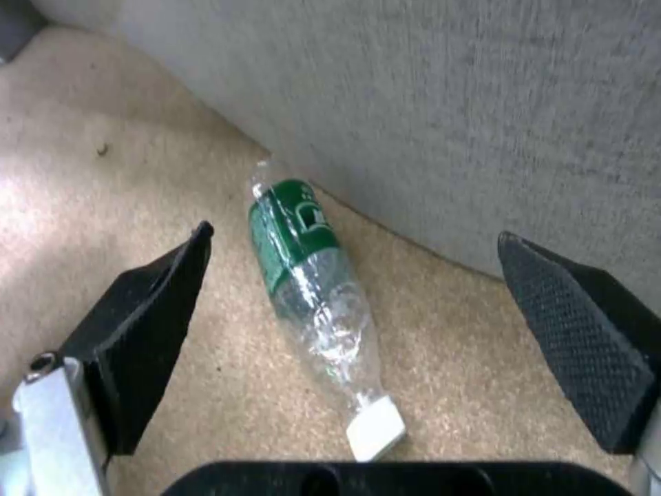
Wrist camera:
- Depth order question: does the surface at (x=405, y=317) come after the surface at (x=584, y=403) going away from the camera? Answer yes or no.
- Yes
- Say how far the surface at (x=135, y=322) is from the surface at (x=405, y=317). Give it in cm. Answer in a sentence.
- The segment joining the surface at (x=135, y=322) and the surface at (x=405, y=317) has a length of 20.2 centimetres.
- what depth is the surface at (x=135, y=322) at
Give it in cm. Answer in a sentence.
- The surface at (x=135, y=322) lies at roughly 7.9 centimetres from the camera.
